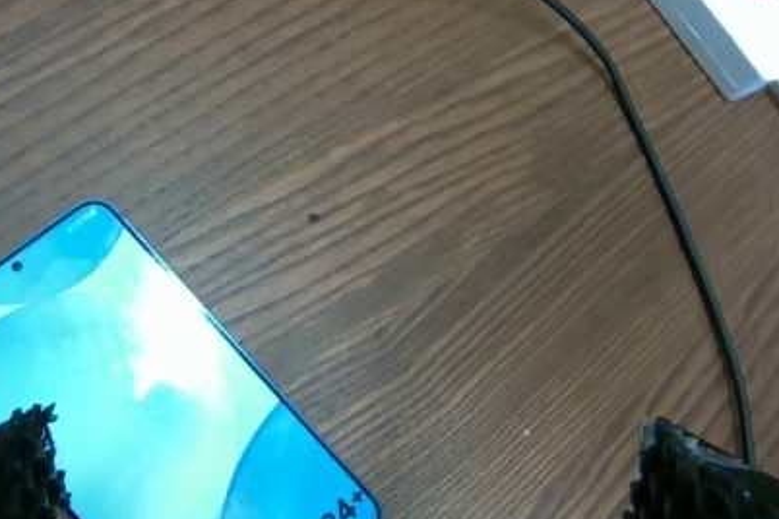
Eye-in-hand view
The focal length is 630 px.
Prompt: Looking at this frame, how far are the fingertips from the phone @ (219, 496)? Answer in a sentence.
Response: Right now, the phone is 13.7 centimeters from the gripper tips.

